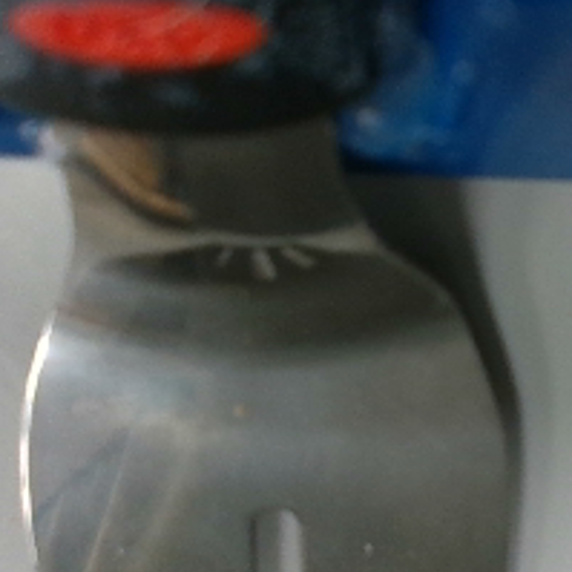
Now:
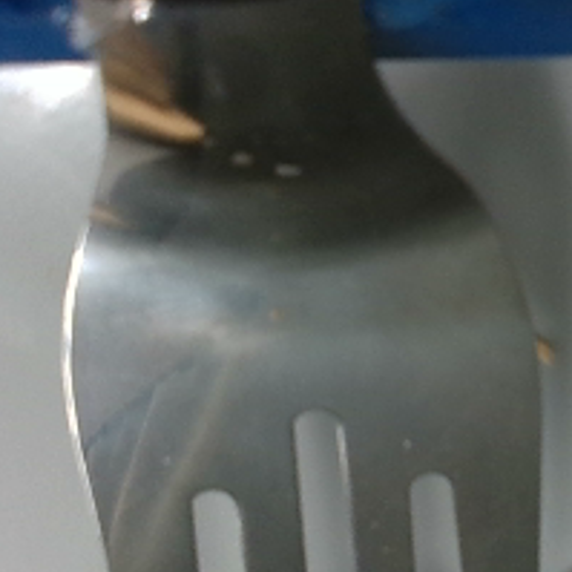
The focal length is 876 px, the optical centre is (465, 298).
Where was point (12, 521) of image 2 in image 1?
out of view
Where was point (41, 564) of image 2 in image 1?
out of view
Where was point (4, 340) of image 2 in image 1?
out of view
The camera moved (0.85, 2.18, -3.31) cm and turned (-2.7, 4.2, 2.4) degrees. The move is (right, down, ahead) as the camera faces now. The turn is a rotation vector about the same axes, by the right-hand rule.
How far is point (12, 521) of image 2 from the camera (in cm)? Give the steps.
In image 1: out of view, so can't triangulate
Depth by eye ≈ 12.8 cm
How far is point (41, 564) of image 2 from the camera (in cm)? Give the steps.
In image 1: out of view, so can't triangulate
Depth by eye ≈ 13.2 cm
